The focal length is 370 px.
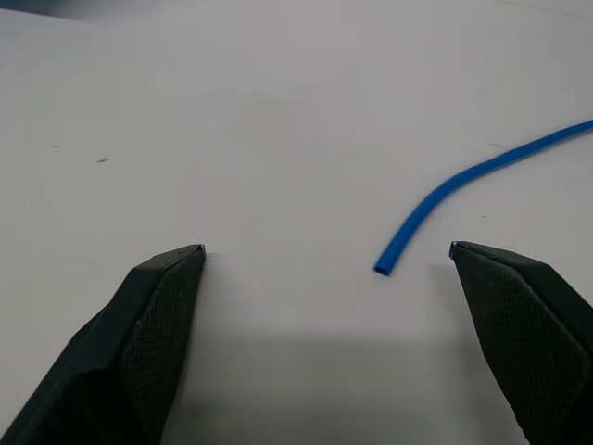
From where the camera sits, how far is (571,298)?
0.07 meters

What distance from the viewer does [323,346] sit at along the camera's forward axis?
94 mm

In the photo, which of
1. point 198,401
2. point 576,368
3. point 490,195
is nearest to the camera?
point 576,368

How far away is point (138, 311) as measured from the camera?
0.06 m

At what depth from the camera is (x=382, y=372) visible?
90 mm

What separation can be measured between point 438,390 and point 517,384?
0.064 feet

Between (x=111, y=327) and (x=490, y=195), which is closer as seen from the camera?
(x=111, y=327)

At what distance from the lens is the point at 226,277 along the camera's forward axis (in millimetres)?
102

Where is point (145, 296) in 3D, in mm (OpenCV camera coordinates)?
(-27, 14, 67)

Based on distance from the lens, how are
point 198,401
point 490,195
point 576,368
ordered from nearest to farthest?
point 576,368
point 198,401
point 490,195

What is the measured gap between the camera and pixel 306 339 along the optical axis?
95mm

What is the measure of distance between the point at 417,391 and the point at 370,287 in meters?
0.03

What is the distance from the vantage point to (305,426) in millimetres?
83

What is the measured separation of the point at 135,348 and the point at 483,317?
0.07 meters

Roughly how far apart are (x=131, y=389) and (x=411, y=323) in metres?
0.07

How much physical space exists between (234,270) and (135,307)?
41 mm

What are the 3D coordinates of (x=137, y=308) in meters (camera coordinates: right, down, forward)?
(-0.027, 0.015, 0.064)

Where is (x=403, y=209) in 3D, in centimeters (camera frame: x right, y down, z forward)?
(3.6, -0.4, 11.8)

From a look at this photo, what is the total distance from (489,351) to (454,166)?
0.07m

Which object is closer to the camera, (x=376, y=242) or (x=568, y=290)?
(x=568, y=290)

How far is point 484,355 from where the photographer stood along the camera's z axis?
0.285ft

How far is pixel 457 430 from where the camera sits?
81mm

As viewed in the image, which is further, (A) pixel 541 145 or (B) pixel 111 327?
(A) pixel 541 145
